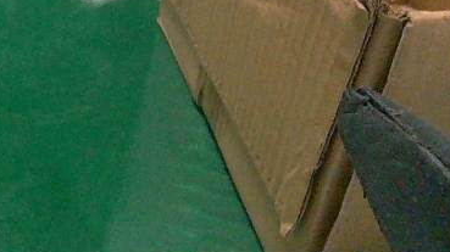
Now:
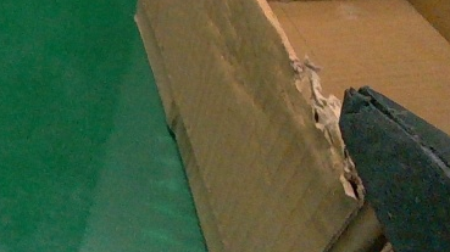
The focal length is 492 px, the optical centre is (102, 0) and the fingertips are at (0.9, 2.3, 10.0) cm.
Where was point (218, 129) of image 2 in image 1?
[246, 55]
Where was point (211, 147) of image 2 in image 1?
[240, 78]
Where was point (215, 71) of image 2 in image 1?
[240, 5]
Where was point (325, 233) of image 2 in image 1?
[346, 65]
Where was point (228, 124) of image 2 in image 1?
[255, 43]
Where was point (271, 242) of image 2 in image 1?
[301, 118]
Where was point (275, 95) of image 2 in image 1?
out of view
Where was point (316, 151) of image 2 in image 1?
[333, 0]
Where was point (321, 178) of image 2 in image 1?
[338, 18]
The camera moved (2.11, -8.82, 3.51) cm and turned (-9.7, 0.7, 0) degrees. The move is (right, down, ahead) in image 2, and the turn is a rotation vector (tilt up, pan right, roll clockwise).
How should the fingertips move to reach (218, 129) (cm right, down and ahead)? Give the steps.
Same point in image 1: (246, 55)
Lens distortion: small
Without the rotation = (246, 55) rotated by (9.7, -0.7, 0) degrees = (239, -29)
Shift in y = -29 − 129 = -158 px
Pixels from centre = -29 − 0 = -29 px
Depth = (focal length × move down − pixels from centre × move ahead) ÷ shift = (492 × (-8.82) − (-29) × 3.51) ÷ (-158) = (-4339.44 − (-101.79)) ÷ (-158) = -4237.65 ÷ (-158) = 26.8 cm
Right of the camera = (x − centre x) × depth ÷ focal length = (218 − 102) × 26.8 ÷ 492 = 6.3 cm
Down from the camera = (y − centre y) × depth ÷ focal length = (129 − 0) × 26.8 ÷ 492 = 7.0 cm
From the fingertips = (right, down, depth) − fingertips = (6.3, 7.0, 26.8) − (0.9, 2.3, 10.0) = (5.4, 4.7, 16.8) cm
Is that point where the fingertips would close? no
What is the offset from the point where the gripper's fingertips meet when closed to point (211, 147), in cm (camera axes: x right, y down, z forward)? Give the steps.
Same point in image 1: (240, 78)
Lens distortion: small
Without the rotation = (240, 78) rotated by (9.7, -0.7, 0) degrees = (232, -6)
Shift in y = -6 − 147 = -153 px
Pixels from centre = -6 − 0 = -6 px
Depth = (focal length × move down − pixels from centre × move ahead) ÷ shift = (492 × (-8.82) − (-6) × 3.51) ÷ (-153) = (-4339.44 − (-21.06)) ÷ (-153) = -4318.38 ÷ (-153) = 28.2 cm
Right of the camera ≈ 6.3 cm
Down from the camera ≈ 8.6 cm
From the fingertips = (right, down, depth) − fingertips = (6.3, 8.6, 28.2) − (0.9, 2.3, 10.0) = (5.4, 6.3, 18.2) cm
Is that point where the fingertips would close? no
